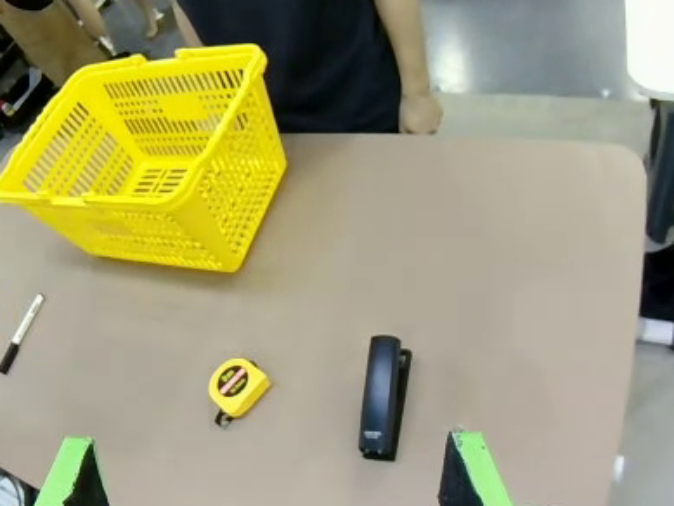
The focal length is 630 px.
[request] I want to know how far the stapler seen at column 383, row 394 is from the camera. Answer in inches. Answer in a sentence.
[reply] The stapler seen at column 383, row 394 lies at roughly 23.0 inches from the camera.
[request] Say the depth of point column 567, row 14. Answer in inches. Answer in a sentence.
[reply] The distance between the lens and point column 567, row 14 is 89.8 inches.
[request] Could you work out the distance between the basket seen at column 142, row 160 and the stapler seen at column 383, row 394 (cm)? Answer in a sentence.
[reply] The distance from the basket seen at column 142, row 160 to the stapler seen at column 383, row 394 is 59.9 centimeters.
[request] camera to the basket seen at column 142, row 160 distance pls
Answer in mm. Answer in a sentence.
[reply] In camera coordinates, the basket seen at column 142, row 160 has a depth of 974 millimeters.
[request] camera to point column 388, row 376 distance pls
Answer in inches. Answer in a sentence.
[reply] In this image, the depth of point column 388, row 376 is roughly 23.2 inches.
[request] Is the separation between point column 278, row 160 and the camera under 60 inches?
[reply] yes
